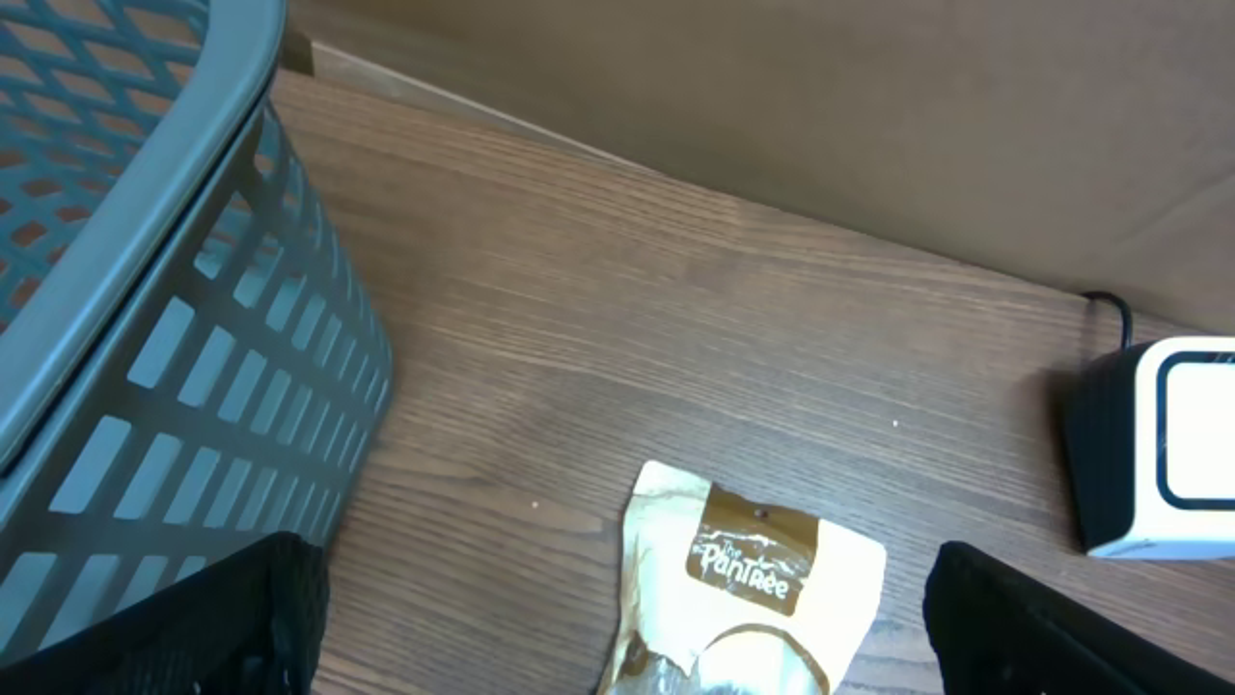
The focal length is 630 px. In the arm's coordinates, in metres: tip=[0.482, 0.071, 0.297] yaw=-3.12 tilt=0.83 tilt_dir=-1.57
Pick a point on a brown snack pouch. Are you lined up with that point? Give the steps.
Brown snack pouch: pixel (743, 599)
Spot straight below the gripper: (600, 590)
Offset right in the image ≈ 0.081 m
Offset up in the image ≈ -0.005 m
Image right, in the arm's axes = (cos(yaw), sin(yaw)) = (cos(-3.12), sin(-3.12)) = (-1.000, -0.022)
Image up, in the arm's axes = (-sin(yaw), cos(yaw)) = (0.022, -1.000)
Move = offset right · image right + offset up · image up = 0.081 · (-1.000, -0.022) + (-0.005) · (0.022, -1.000) = (-0.081, 0.003) m
Target = tip + move = (0.482, 0.071) + (-0.081, 0.003) = (0.401, 0.074) m
Distance to move = √((-0.081)² + 0.003²) = 0.081 m
Lined up (within 0.02 m)? 0.081 ≥ 0.02, so no
